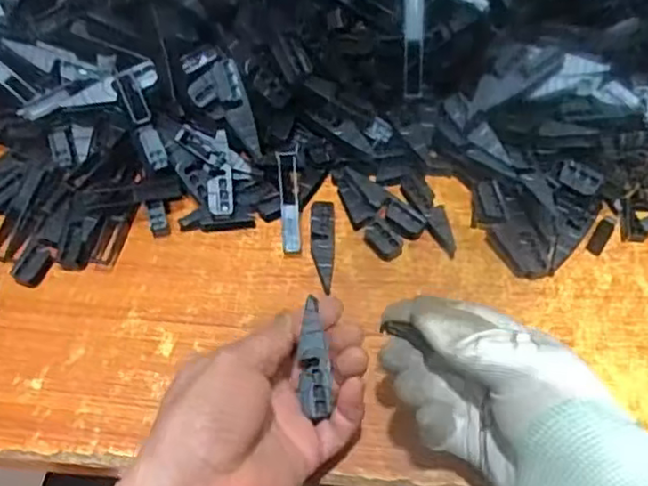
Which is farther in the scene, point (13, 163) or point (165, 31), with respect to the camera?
point (13, 163)

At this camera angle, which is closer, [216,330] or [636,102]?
[216,330]

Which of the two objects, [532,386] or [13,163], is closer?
[532,386]

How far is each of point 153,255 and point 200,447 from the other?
0.191m

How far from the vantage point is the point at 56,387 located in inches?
15.30

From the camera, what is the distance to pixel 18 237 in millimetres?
434

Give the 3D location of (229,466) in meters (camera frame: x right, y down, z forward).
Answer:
(-0.040, 0.095, 0.279)

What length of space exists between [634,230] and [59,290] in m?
0.381

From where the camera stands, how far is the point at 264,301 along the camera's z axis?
16.58 inches

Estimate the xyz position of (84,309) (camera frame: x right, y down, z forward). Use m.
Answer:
(-0.152, 0.042, 0.417)

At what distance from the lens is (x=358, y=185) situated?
0.449m

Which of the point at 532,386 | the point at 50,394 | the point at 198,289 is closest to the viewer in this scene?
the point at 532,386

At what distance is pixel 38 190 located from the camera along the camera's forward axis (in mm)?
445

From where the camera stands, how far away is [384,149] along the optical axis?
45.7 centimetres

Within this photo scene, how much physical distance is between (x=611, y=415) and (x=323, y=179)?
0.254 meters

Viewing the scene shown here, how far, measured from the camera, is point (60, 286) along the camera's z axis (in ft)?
1.391

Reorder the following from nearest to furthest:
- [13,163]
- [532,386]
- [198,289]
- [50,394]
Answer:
[532,386] → [50,394] → [198,289] → [13,163]

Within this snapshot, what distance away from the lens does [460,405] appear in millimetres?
337

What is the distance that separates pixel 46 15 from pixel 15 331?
0.222 meters

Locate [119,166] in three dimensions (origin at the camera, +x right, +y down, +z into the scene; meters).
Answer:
(-0.140, -0.053, 0.452)

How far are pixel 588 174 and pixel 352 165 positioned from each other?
15.7 centimetres

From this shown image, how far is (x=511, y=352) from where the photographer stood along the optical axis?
0.986 feet

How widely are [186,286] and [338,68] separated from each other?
17.7cm
